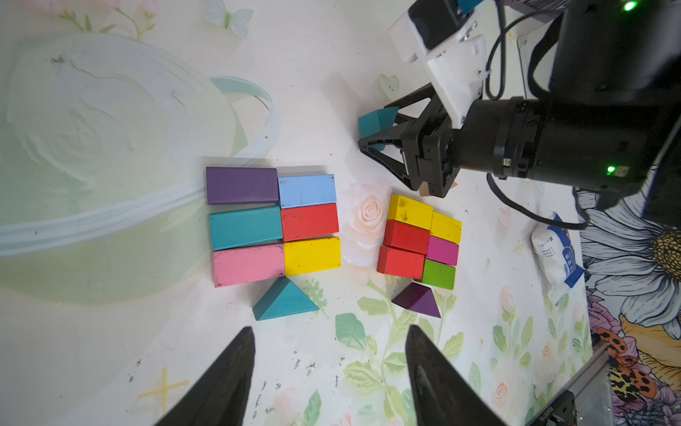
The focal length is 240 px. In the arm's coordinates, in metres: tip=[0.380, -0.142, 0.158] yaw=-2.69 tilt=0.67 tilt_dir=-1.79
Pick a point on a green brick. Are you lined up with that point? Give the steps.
Green brick: pixel (438, 272)
Going straight down, the gripper lands at: (268, 271)
Error right in the picture ≈ 0.222 m
Error up in the picture ≈ -0.024 m
Picture right, in the arm's axes = (cos(yaw), sin(yaw)) = (cos(-2.69), sin(-2.69)) = (-0.900, -0.436)
Picture up, in the arm's axes = (-sin(yaw), cos(yaw)) = (0.436, -0.900)
Move = error right × picture right + error up × picture up = 0.222 × (-0.900, -0.436) + (-0.024) × (0.436, -0.900) = (-0.210, -0.075) m
Goal = tip + move = (0.380, -0.142) + (-0.210, -0.075) = (0.170, -0.217) m
Length of the move = √((-0.210)² + (-0.075)²) = 0.223 m
Lined up (within 0.02 m)? 0.223 ≥ 0.02, so no
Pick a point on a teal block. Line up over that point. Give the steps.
Teal block: pixel (284, 300)
Going straight down, the gripper lands at: (268, 271)
Error right in the picture ≈ 0.011 m
Error up in the picture ≈ -0.022 m
Picture right, in the arm's axes = (cos(yaw), sin(yaw)) = (cos(-2.69), sin(-2.69)) = (-0.900, -0.436)
Picture up, in the arm's axes = (-sin(yaw), cos(yaw)) = (0.436, -0.900)
Move = error right × picture right + error up × picture up = 0.011 × (-0.900, -0.436) + (-0.022) × (0.436, -0.900) = (-0.019, 0.015) m
Goal = tip + move = (0.380, -0.142) + (-0.019, 0.015) = (0.361, -0.127) m
Length of the move = √((-0.019)² + 0.015²) = 0.024 m
Lined up to begin with (within 0.02 m)? 0.024 ≥ 0.02, so no
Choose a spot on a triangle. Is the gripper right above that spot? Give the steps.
Triangle: pixel (415, 299)
Going straight down, the gripper lands at: (268, 271)
Error right in the picture ≈ 0.170 m
Error up in the picture ≈ -0.046 m
Picture right, in the arm's axes = (cos(yaw), sin(yaw)) = (cos(-2.69), sin(-2.69)) = (-0.900, -0.436)
Picture up, in the arm's axes = (-sin(yaw), cos(yaw)) = (0.436, -0.900)
Move = error right × picture right + error up × picture up = 0.170 × (-0.900, -0.436) + (-0.046) × (0.436, -0.900) = (-0.173, -0.033) m
Goal = tip + move = (0.380, -0.142) + (-0.173, -0.033) = (0.207, -0.175) m
Length of the move = √((-0.173)² + (-0.033)²) = 0.176 m
Lined up (within 0.02 m)? 0.176 ≥ 0.02, so no
